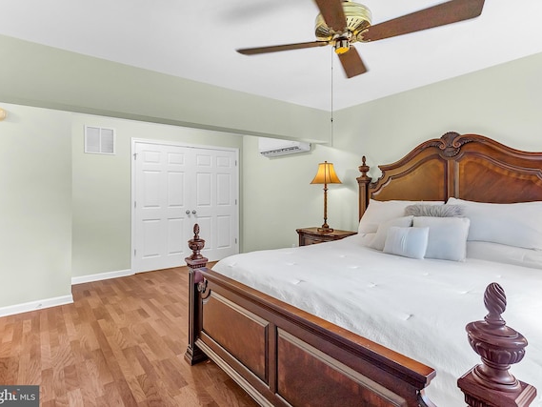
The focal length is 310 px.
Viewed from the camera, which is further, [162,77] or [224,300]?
[162,77]

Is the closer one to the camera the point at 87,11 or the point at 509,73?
the point at 87,11

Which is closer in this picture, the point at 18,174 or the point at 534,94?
the point at 534,94

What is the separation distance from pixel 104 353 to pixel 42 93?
2.06 meters

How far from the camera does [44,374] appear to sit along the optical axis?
2.18 m

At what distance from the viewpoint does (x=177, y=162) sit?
5.30 m

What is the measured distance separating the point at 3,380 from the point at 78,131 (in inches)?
130

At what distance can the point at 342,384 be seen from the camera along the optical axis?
3.92 ft

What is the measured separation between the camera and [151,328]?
2.92m

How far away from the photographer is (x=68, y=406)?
6.08ft

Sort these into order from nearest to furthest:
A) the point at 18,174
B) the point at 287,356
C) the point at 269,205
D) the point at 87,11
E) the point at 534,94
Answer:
the point at 287,356 → the point at 87,11 → the point at 534,94 → the point at 18,174 → the point at 269,205

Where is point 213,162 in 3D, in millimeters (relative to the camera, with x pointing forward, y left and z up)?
(5710, 1049, 756)

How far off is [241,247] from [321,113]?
3163mm

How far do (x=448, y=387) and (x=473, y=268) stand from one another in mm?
1217

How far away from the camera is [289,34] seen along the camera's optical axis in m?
2.22

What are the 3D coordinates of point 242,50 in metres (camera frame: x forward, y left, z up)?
(1.86, 0.17, 0.92)

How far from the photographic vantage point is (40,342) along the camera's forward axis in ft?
8.70

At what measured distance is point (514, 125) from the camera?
104 inches

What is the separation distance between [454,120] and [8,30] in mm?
3770

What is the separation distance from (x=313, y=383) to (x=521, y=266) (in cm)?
165

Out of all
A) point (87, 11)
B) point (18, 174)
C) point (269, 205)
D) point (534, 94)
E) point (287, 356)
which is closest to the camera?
point (287, 356)

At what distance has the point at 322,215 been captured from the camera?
14.3 ft

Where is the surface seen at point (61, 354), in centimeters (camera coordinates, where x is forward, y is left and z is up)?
(246, 164, -118)
